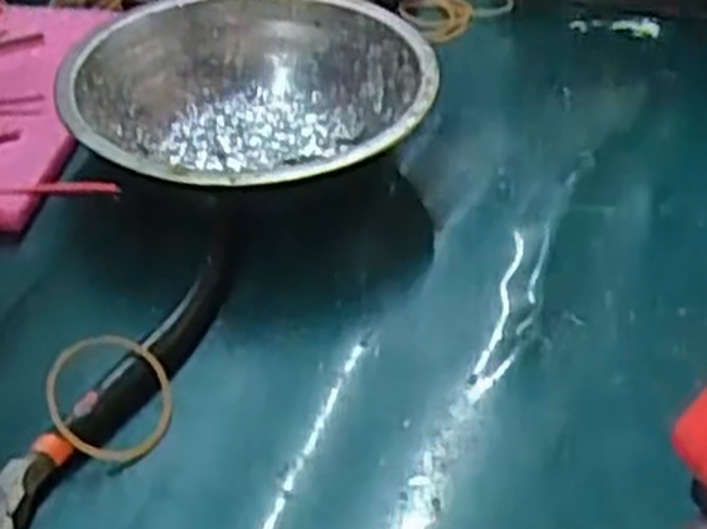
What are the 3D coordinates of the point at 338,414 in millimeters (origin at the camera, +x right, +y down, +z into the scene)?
(-4, 42, 304)

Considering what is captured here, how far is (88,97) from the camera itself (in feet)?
1.229

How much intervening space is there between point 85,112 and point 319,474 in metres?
0.157

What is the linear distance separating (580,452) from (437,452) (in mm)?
38

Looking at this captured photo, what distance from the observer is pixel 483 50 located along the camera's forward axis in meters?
0.461

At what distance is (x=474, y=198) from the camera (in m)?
0.378

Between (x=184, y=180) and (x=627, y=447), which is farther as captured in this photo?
(x=184, y=180)

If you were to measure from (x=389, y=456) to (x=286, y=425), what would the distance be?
0.031 metres

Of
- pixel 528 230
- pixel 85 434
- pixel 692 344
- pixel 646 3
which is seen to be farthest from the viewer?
pixel 646 3

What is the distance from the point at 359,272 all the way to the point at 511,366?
0.062 m

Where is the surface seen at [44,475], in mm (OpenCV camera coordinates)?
(-81, 55, 281)

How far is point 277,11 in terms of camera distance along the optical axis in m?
0.420

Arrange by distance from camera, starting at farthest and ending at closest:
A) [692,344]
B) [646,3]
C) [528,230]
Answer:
[646,3]
[528,230]
[692,344]

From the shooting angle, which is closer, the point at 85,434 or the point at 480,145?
the point at 85,434

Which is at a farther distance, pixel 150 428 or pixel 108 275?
pixel 108 275

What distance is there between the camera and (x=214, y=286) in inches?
13.21

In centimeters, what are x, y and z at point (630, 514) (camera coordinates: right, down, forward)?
(6.9, 6.3, 28.0)

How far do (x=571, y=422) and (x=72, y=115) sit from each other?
0.182 meters

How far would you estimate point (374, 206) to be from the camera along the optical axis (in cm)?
36.9

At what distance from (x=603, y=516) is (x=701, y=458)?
0.437 feet

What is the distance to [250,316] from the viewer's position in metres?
0.336

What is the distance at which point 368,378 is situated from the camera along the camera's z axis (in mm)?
317

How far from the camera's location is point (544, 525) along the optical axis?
278mm
